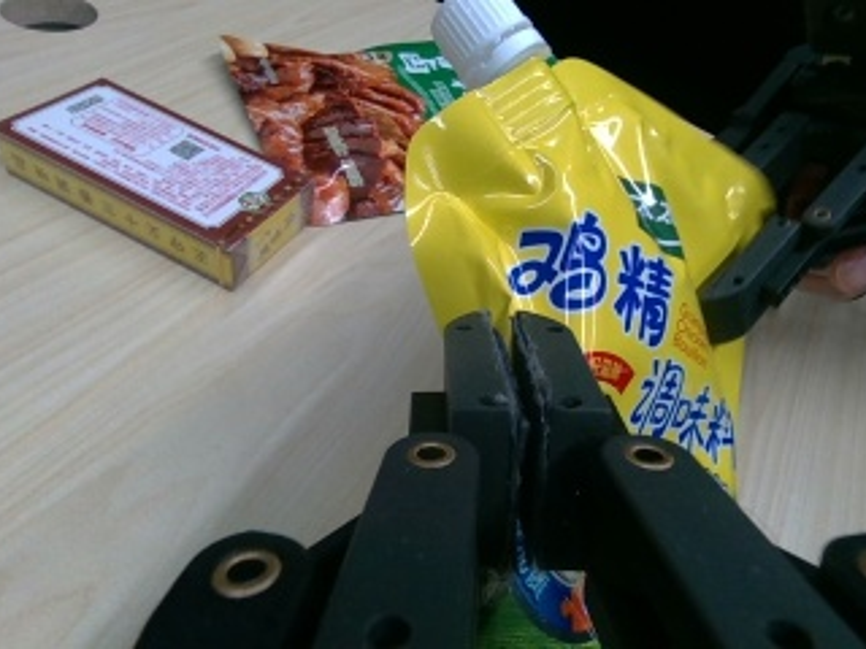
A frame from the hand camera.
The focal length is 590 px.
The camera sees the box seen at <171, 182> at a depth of 0.243 metres.
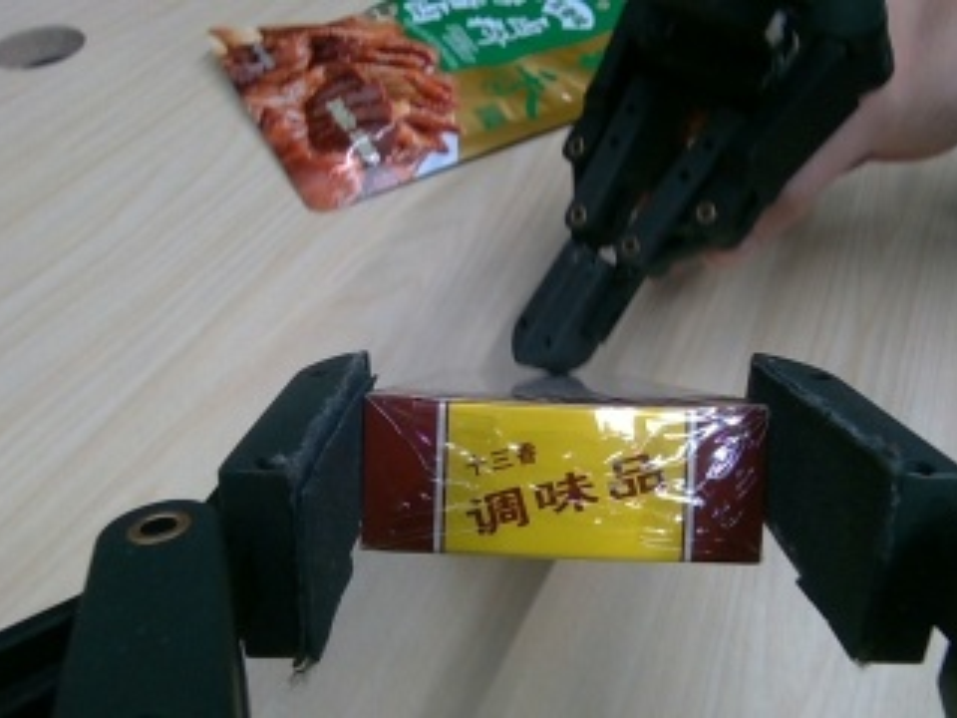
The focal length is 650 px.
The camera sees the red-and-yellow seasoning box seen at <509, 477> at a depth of 0.087 metres.
